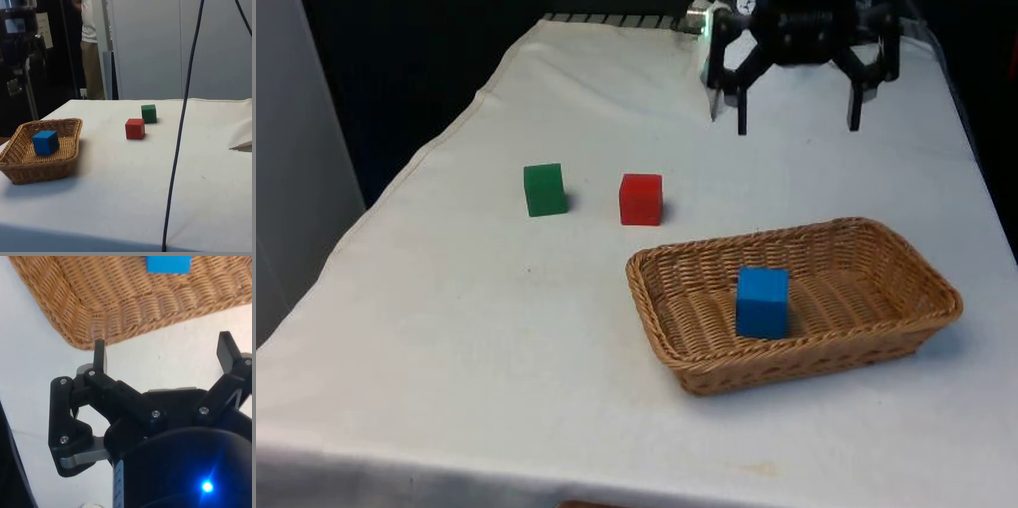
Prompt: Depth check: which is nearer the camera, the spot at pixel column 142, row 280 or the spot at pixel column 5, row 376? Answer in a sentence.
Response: Looking at the spot at pixel column 142, row 280 and the spot at pixel column 5, row 376, the camera sits closer to the spot at pixel column 142, row 280.

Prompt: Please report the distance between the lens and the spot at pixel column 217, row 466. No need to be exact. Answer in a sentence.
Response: The range from the camera to the spot at pixel column 217, row 466 is 4 in.

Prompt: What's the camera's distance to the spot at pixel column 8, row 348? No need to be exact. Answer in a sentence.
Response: Looking through the camera, the spot at pixel column 8, row 348 is about 21 in away.

